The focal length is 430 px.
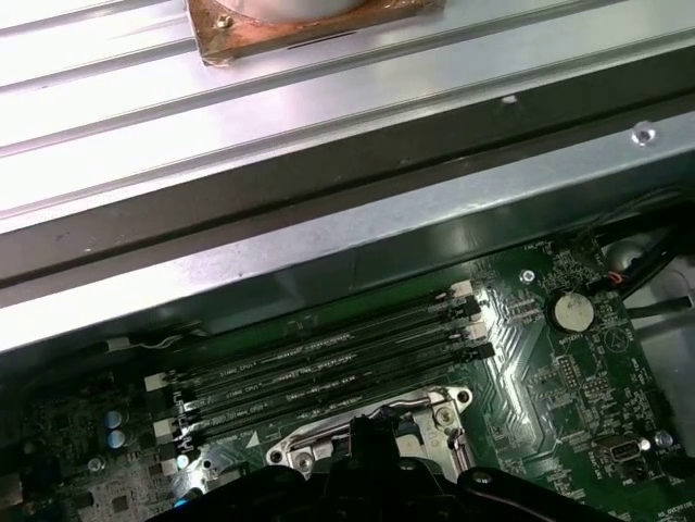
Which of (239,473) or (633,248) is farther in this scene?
(633,248)

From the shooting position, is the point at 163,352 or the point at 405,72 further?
the point at 405,72

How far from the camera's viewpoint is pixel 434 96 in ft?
0.860

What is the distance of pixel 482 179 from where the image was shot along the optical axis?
2.88 inches

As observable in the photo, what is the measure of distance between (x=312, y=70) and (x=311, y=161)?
22.1 centimetres

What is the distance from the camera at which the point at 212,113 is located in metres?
0.258

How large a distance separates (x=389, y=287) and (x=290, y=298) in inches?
2.40

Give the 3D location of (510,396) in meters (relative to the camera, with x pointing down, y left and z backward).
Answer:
(0.064, -0.082, -0.212)

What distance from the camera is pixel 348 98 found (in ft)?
0.858

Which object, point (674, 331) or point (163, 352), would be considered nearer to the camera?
point (163, 352)

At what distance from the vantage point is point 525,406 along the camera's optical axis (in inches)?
8.31

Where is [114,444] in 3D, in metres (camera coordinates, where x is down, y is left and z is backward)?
(0.082, 0.107, -0.197)

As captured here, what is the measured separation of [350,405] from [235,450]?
0.194 feet

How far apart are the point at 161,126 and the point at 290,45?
0.310 ft

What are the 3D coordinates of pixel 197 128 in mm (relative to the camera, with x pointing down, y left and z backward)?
(-82, 89, -255)

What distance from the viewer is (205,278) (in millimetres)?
69

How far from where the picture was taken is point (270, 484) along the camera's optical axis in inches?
4.10

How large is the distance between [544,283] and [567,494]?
0.335 ft

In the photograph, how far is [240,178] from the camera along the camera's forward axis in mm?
71

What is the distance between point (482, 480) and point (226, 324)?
129 mm

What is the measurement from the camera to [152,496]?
200mm
